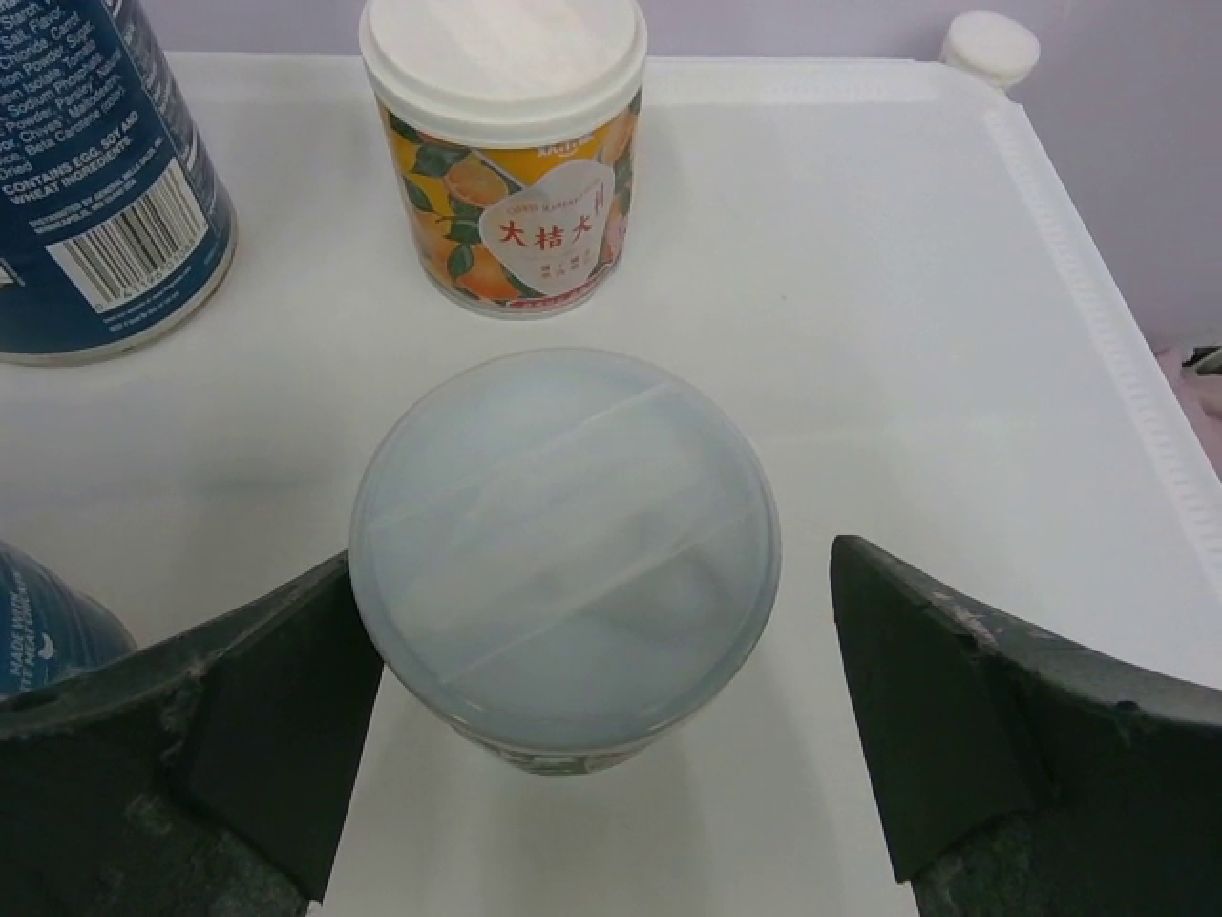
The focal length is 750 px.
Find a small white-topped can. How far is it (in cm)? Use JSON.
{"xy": [506, 96], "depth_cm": 16.0}
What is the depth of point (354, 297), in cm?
21.9
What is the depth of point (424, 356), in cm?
21.1
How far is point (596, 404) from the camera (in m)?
0.12
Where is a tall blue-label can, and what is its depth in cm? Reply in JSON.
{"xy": [117, 211], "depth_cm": 17.2}
